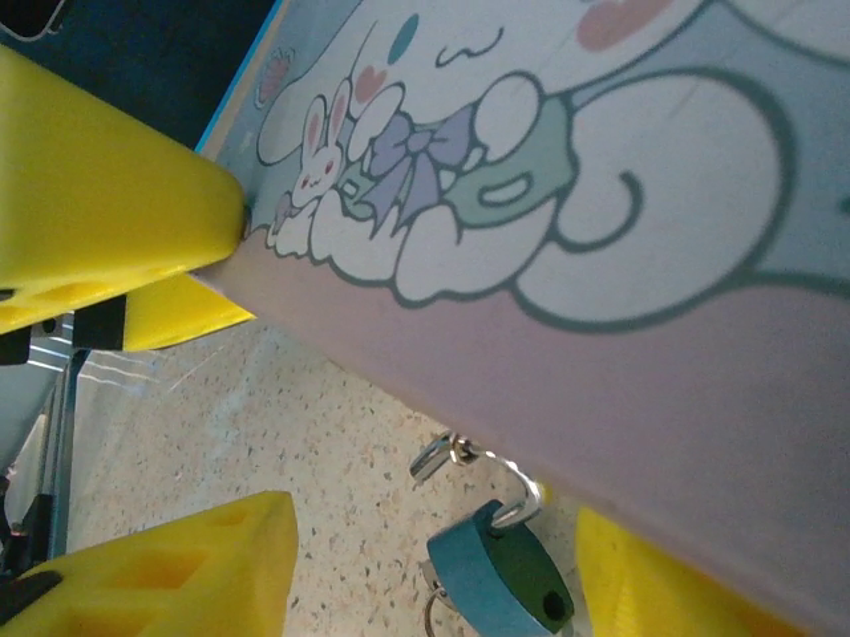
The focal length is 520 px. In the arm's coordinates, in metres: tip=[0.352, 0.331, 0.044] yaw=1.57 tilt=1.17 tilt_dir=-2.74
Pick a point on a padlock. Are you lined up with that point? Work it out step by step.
Padlock: pixel (498, 579)
Going straight down, the gripper lands at: (492, 529)
Offset right in the picture ≈ 0.002 m
Offset up in the picture ≈ -0.010 m
Picture right, in the arm's axes = (cos(yaw), sin(yaw)) = (cos(1.57), sin(1.57)) = (0.001, 1.000)
Picture up, in the arm's axes = (-sin(yaw), cos(yaw)) = (-1.000, 0.001)
Move = offset right × picture right + offset up × picture up = 0.002 × (0.001, 1.000) + (-0.010) × (-1.000, 0.001) = (0.010, 0.002) m
Target = tip + move = (0.352, 0.331) + (0.010, 0.002) = (0.362, 0.333) m
Distance to move = √(0.010² + 0.002²) = 0.010 m
Lined up (within 0.02 m)? 0.010 < 0.02, so yes
